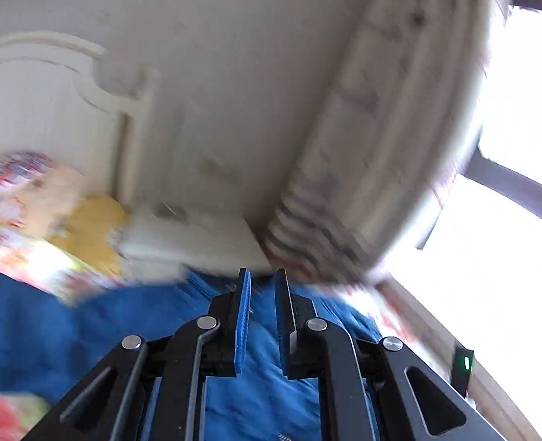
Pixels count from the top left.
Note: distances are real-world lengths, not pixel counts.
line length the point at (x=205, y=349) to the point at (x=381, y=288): 698 millimeters.
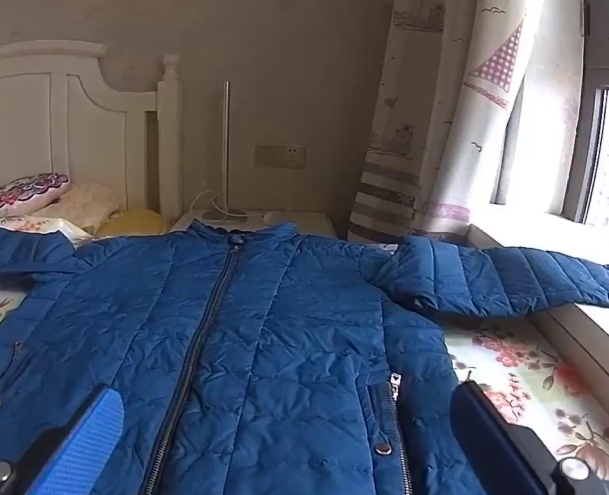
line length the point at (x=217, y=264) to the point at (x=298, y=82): 941 millimeters.
